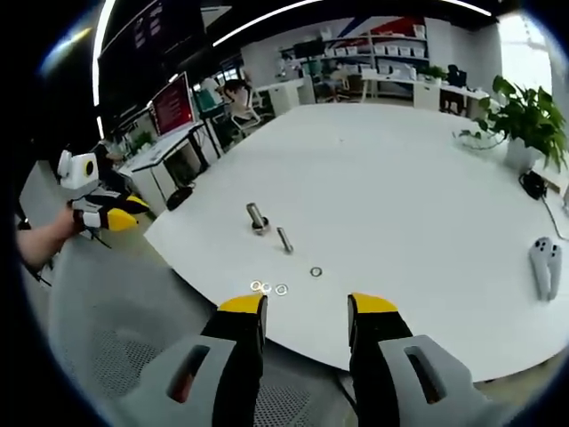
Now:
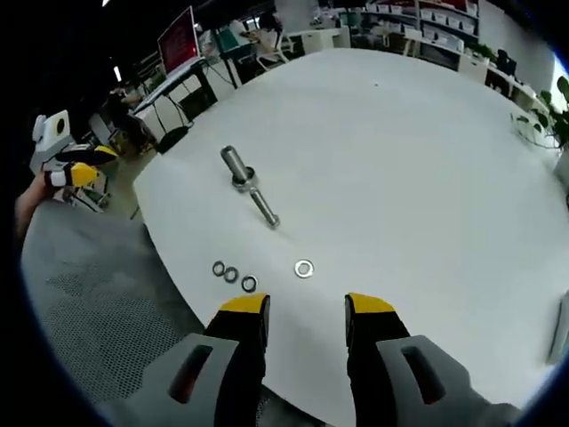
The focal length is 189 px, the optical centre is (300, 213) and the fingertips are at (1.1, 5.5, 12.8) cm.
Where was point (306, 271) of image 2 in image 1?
[318, 274]
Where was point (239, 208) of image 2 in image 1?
[260, 245]
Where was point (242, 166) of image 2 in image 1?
[260, 216]
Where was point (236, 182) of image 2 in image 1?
[255, 228]
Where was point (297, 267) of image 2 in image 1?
[311, 272]
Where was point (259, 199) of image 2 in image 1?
[282, 235]
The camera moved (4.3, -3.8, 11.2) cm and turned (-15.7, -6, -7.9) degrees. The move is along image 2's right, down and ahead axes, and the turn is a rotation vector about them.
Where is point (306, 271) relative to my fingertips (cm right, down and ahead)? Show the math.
Same point in image 1: (318, 274)
Lens distortion: small
Corrected for the turn = (318, 274) rotated by (15.7, 6, 7.9) degrees = (332, 224)
Parallax in y = 224 - 271 = -47 px
Pixels from centre = 224 - 213 = 11 px
Depth = (focal length × move down - pixels from centre × move ahead) / parallax = (189 × (-3.8) - 11 × 11.2) / (-47) = (-718.2 - 123.2) / (-47) = -841.4 / (-47) = 17.9 cm
Right of the camera ≈ 0.6 cm
Down from the camera ≈ 5.7 cm
From the fingertips = (right, down, depth) - fingertips = (0.6, 5.7, 17.9) - (1.1, 5.5, 12.8) = (-0.5, 0.2, 5.1) cm
Is that point where the fingertips would close? no
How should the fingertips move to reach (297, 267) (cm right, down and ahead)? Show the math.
Same point in image 1: (311, 272)
Lens distortion: small
Corrected for the turn = (311, 272) rotated by (15.7, 6, 7.9) degrees = (326, 221)
Parallax in y = 221 - 267 = -46 px
Pixels from centre = 221 - 213 = 8 px
Depth = (focal length × move down - pixels from centre × move ahead) / parallax = (189 × (-3.8) - 8 × 11.2) / (-46) = (-718.2 - 89.6) / (-46) = -807.8 / (-46) = 17.6 cm
Right of the camera = (x - centre x) × depth / focal length = (297 - 300) × 17.6 / 189 = -0.3 cm
Down from the camera = (y - centre y) × depth / focal length = (267 - 213) × 17.6 / 189 = 5.0 cm
From the fingertips = (right, down, depth) - fingertips = (-0.3, 5.0, 17.6) - (1.1, 5.5, 12.8) = (-1.4, -0.5, 4.8) cm
Is that point where the fingertips would close? no
